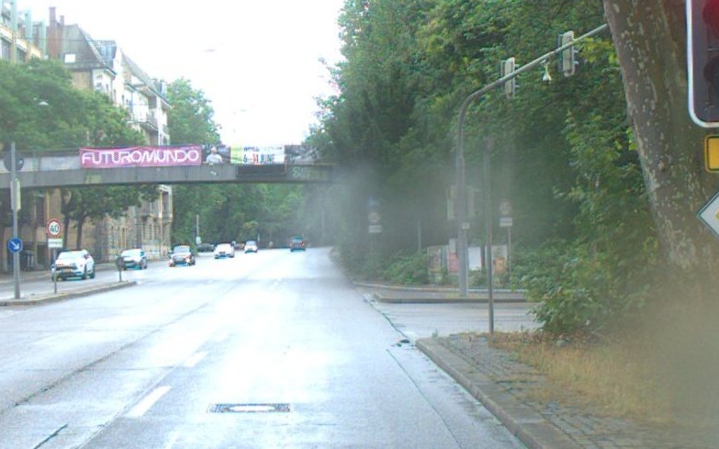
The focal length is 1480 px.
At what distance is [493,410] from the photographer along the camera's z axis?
13.9 m

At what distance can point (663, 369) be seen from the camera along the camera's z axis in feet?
53.6

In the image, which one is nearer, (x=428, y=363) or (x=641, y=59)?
(x=428, y=363)

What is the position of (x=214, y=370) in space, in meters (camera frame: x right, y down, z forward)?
(-1.89, 1.80, 19.20)

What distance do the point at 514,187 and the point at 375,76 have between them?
8093mm

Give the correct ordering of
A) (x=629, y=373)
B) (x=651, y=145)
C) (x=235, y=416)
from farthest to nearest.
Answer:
(x=651, y=145) > (x=629, y=373) > (x=235, y=416)

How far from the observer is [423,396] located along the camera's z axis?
1515 centimetres

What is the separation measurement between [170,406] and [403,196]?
48.6 meters

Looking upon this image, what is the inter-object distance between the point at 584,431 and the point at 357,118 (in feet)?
177

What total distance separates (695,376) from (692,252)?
720 cm

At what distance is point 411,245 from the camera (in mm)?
62732

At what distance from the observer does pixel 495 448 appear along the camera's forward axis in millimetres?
11285

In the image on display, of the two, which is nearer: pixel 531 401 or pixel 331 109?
pixel 531 401

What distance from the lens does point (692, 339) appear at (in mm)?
20836

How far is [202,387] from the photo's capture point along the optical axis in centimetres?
1654

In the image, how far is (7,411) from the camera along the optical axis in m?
14.4

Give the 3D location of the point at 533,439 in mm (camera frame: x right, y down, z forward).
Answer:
(1353, 1593, 11543)

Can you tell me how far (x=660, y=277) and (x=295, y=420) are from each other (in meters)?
11.6

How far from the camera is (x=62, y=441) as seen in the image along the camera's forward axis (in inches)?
471

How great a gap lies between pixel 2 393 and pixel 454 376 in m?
5.12

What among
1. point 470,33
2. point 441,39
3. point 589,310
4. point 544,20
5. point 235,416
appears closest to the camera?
point 235,416

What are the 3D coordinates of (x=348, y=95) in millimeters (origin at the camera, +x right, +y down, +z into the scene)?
(-545, -5830, 70541)

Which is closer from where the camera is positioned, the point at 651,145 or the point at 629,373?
the point at 629,373
